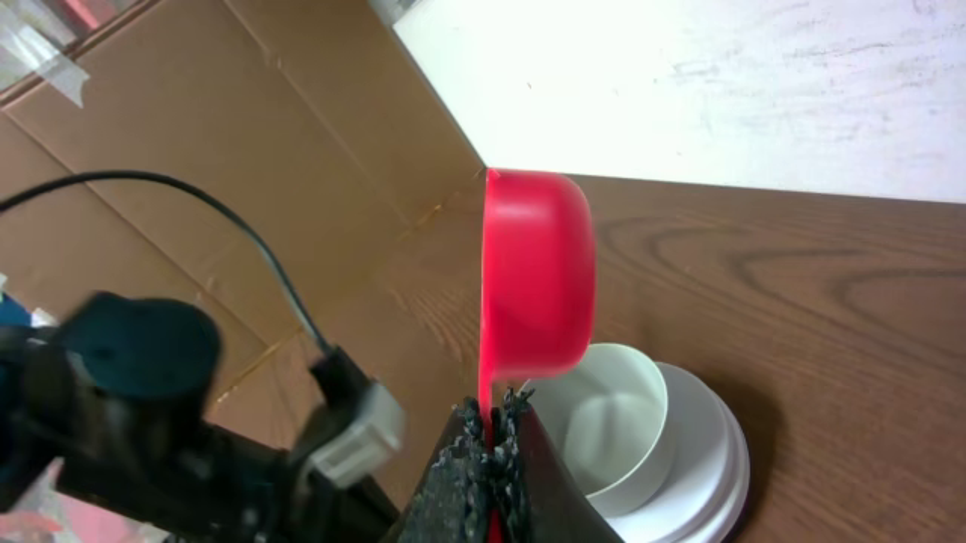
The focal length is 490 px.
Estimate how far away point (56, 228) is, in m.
0.803
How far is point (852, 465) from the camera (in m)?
0.286
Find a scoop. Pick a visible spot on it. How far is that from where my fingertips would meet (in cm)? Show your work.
Where the fingertips would meet: at (477, 448), depth ≈ 9.5 cm
Scoop: at (538, 233), depth ≈ 9.1 cm
Forward = object depth - fingertip depth = 9.1 - 9.5 = -0.4 cm
Right of the fingertips ≈ 1.1 cm
Down from the fingertips ≈ -4.1 cm
Straight-line distance = sqrt(forward^2 + right^2 + down^2) = sqrt((-0.4)^2 + 1.1^2 + (-4.1)^2) = 4.3 cm
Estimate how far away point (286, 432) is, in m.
0.714
